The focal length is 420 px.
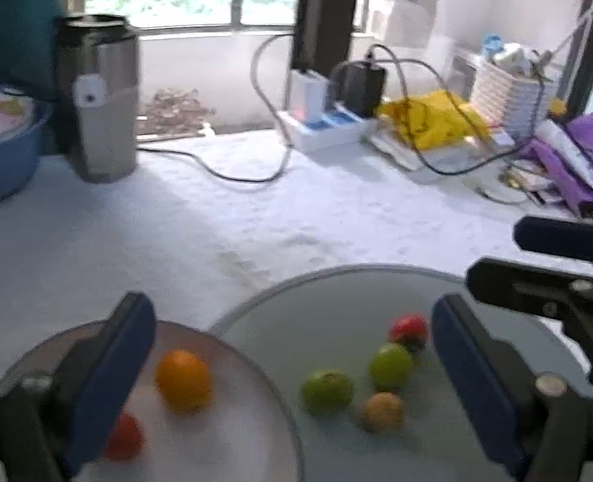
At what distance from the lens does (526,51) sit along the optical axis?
0.50m

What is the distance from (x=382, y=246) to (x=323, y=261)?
62mm

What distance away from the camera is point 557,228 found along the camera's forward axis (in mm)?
175

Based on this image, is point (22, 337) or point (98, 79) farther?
point (98, 79)

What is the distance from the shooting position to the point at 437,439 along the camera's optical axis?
0.23m

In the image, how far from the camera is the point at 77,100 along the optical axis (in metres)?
0.31

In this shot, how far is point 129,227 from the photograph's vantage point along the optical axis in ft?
1.15

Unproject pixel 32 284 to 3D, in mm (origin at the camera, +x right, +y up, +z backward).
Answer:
(-206, -40, -279)

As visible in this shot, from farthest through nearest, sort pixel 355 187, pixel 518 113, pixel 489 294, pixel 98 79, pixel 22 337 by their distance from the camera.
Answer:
pixel 518 113, pixel 355 187, pixel 98 79, pixel 22 337, pixel 489 294

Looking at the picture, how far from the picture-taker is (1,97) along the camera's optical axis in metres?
0.35

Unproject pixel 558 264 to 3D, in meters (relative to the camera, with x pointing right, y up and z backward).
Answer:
(0.271, -0.032, -0.371)

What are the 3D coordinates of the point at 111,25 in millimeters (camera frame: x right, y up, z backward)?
(-165, 187, -306)

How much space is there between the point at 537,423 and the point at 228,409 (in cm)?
18.5

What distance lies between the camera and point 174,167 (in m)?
0.43

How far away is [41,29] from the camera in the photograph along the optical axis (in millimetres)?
296

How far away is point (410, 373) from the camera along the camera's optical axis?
0.887ft

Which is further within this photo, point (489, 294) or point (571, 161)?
point (571, 161)

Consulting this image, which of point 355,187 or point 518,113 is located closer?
point 355,187

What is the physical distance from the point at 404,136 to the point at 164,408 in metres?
0.40

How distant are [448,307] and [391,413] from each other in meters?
0.14

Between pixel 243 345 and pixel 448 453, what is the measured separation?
153 mm

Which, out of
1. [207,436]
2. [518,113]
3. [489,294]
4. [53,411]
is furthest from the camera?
[518,113]

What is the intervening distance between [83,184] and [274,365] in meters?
0.28
